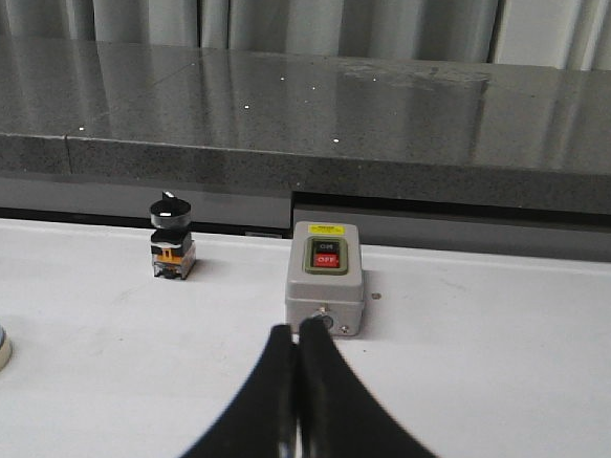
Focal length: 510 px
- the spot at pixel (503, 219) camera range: 51.8 cm
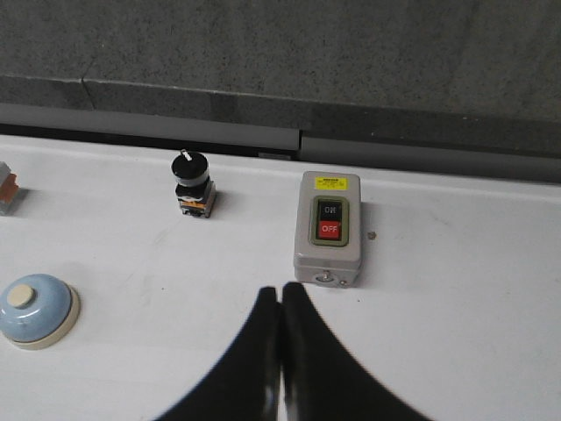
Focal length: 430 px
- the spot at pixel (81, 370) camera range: 35.8 cm
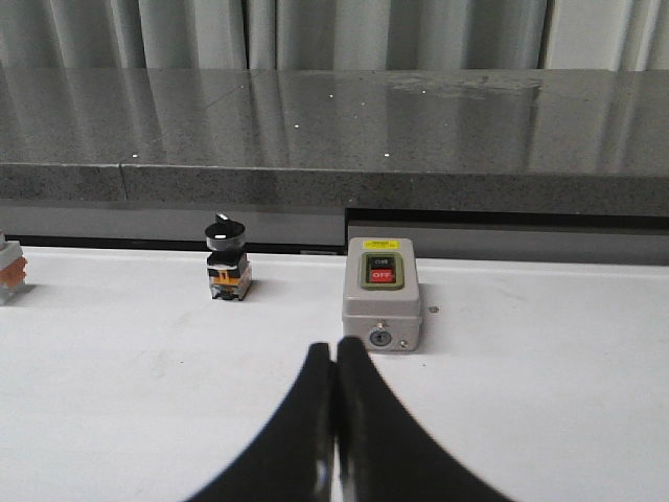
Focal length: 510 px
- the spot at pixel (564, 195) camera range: 47.2 cm
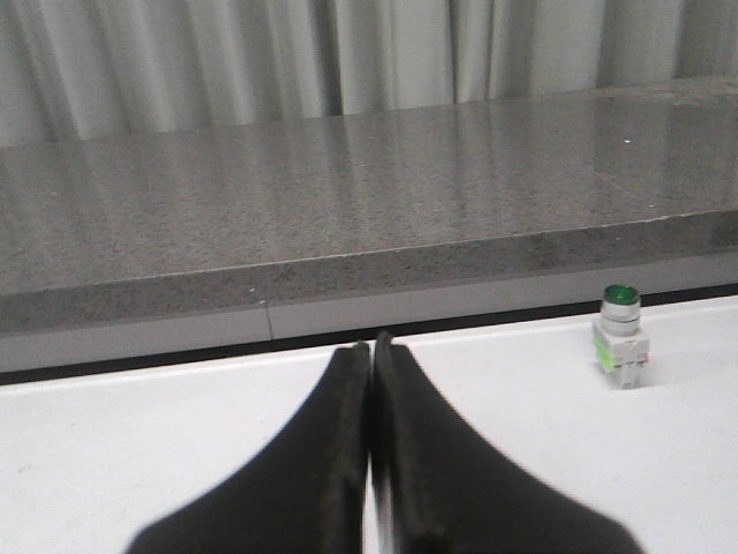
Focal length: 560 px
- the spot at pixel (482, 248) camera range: 51.1 cm
